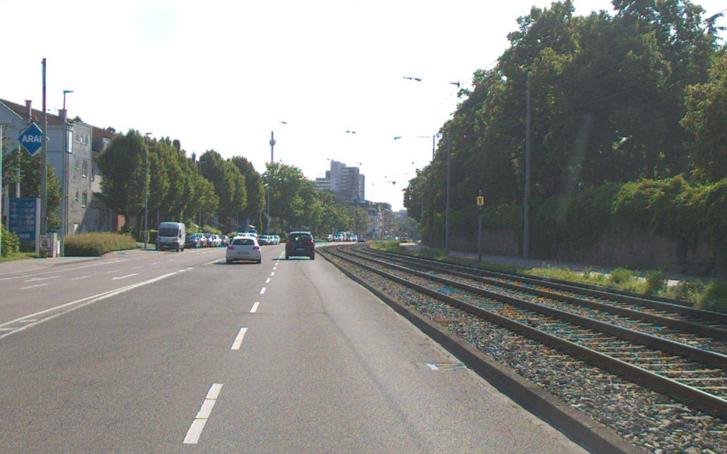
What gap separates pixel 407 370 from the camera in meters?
11.3

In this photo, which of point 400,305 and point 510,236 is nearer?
point 400,305

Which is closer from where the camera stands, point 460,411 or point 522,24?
point 460,411

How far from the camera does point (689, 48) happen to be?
63464 mm

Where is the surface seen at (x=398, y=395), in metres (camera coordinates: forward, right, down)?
(9.58, 0.34, 1.56)

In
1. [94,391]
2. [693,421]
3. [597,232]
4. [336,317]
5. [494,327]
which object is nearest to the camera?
[693,421]

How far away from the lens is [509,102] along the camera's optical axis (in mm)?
70799

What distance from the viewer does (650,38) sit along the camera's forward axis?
54037 mm

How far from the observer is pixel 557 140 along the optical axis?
57158 mm

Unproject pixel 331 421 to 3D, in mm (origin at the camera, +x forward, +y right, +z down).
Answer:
(8173, -271, 1542)

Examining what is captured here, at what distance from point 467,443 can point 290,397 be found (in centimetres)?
232

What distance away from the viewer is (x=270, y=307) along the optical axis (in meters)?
20.7

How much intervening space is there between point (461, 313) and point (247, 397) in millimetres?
11004

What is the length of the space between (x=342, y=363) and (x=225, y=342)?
105 inches

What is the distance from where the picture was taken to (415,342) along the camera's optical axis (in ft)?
47.0

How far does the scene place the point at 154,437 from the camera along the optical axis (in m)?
7.25

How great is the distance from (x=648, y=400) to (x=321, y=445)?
12.1 ft

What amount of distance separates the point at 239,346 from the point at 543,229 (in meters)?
43.6

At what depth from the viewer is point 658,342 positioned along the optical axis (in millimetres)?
14523

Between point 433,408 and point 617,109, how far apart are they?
4806 cm

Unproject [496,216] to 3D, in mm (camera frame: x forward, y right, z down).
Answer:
(67248, 9081, -645)

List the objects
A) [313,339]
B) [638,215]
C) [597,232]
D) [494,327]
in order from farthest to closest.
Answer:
[597,232], [638,215], [494,327], [313,339]

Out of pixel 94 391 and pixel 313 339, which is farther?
pixel 313 339
